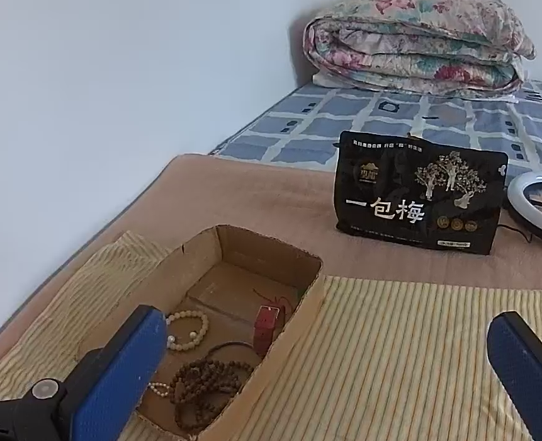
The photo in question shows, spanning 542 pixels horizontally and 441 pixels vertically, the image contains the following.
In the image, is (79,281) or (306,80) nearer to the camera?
(79,281)

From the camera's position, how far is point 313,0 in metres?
1.280

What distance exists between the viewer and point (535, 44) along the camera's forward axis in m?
1.206

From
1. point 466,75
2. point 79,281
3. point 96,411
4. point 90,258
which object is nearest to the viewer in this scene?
point 96,411

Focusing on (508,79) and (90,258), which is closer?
(90,258)

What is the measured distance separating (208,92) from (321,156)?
311 mm

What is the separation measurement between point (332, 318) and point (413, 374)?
11.7cm

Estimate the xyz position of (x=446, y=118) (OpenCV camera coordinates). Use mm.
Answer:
(474, -277, 950)

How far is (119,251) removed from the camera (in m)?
0.575

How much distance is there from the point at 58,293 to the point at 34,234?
0.102 m

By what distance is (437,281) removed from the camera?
1.519 feet

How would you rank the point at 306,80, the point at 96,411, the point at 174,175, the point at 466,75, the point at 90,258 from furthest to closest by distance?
the point at 306,80 > the point at 466,75 > the point at 174,175 > the point at 90,258 > the point at 96,411

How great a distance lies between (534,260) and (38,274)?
752 mm

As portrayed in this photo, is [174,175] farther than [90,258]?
Yes

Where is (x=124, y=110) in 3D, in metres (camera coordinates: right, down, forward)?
(-0.271, -0.194, 0.653)

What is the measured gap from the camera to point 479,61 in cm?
99.9

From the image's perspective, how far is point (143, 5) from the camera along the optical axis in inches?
24.31

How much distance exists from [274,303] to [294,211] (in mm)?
209

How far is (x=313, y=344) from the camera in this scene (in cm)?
41.3

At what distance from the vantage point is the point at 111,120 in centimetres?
62.7

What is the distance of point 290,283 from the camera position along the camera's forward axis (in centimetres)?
48.4

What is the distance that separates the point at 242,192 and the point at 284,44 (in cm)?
70.1

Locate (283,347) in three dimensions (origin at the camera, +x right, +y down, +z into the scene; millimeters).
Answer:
(10, 129, 379)
